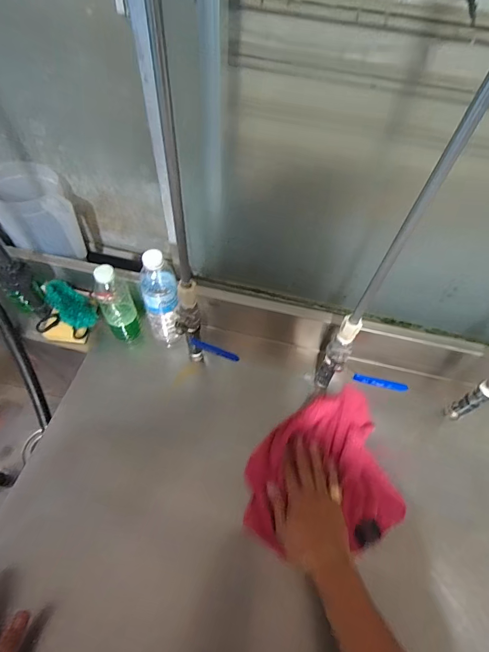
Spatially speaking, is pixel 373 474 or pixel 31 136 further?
pixel 31 136

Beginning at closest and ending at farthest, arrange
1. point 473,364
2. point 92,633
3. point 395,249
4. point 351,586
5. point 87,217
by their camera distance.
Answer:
point 395,249 < point 351,586 < point 92,633 < point 473,364 < point 87,217

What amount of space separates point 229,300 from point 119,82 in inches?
15.60

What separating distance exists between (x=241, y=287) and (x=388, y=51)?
1.484ft

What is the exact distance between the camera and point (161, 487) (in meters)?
0.59

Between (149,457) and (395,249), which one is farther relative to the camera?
(149,457)

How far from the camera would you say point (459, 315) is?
2.186ft

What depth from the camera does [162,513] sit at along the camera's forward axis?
0.58 meters

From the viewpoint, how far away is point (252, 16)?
1.781 ft

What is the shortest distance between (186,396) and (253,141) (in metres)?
0.51

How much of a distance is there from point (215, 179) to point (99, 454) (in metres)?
0.49

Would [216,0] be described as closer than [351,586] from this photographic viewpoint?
Yes

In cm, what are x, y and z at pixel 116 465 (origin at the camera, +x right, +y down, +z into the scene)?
(-21.4, 23.3, 58.4)

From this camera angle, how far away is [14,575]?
49.8 centimetres

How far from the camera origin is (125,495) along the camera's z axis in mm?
571

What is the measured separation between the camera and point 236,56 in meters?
0.58

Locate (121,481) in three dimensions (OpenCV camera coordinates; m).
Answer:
(-0.202, 0.257, 0.577)

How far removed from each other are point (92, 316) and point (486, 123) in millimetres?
779

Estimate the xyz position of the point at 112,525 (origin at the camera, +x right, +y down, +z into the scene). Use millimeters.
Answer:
(-208, 313, 549)

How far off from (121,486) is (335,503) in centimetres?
34.0

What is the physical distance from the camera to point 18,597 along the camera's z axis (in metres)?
0.49

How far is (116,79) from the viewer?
0.52 metres

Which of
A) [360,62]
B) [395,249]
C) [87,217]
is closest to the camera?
[395,249]
